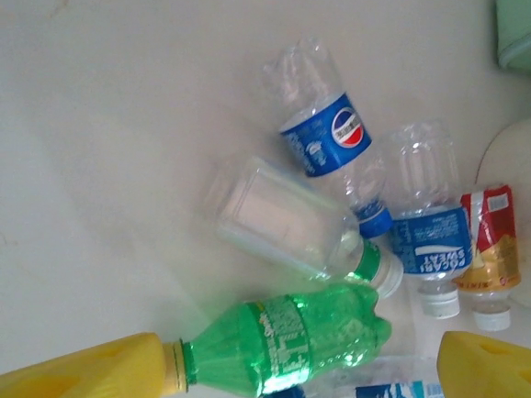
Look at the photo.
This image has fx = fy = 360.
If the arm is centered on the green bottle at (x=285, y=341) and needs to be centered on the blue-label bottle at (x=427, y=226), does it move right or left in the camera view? right
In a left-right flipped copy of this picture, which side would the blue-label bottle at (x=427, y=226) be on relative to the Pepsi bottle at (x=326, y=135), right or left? left
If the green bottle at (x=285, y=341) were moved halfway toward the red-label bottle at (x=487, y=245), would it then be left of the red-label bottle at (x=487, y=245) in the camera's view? yes
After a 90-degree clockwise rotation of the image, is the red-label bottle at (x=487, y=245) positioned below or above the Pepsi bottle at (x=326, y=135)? below
